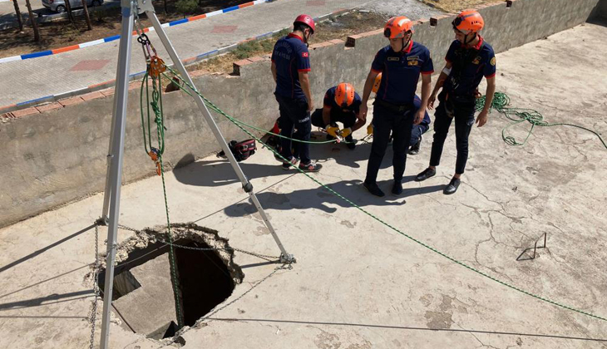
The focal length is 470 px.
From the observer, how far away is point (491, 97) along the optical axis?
480cm

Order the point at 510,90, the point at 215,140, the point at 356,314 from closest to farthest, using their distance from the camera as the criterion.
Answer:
the point at 356,314 → the point at 215,140 → the point at 510,90

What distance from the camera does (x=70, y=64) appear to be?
8.91m

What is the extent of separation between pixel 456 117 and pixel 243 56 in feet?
13.8

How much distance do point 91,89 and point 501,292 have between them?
263 inches

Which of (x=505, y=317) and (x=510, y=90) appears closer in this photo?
(x=505, y=317)

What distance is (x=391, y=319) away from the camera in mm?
3846

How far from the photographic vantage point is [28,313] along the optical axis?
3.79 meters

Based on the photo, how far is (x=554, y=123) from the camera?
709cm

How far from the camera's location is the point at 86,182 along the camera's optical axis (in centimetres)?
498

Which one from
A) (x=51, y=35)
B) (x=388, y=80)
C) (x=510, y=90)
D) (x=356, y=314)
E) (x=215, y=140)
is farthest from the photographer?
(x=51, y=35)

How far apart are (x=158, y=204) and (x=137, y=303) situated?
210cm

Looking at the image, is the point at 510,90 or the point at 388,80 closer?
the point at 388,80

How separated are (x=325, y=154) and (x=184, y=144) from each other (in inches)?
71.0

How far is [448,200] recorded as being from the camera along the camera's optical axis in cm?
527

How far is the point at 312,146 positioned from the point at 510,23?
232 inches

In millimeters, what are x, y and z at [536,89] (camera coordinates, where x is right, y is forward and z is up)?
(4136, 8273, 1511)

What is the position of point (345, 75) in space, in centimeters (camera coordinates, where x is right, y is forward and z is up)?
(63, 705, 150)

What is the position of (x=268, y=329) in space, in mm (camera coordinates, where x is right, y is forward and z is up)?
(-281, 3715, -1235)

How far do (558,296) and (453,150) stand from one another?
8.34ft

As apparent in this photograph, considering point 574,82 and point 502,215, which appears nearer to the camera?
point 502,215

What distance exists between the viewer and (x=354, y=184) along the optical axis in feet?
18.2

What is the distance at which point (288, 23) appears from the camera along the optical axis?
10742 mm
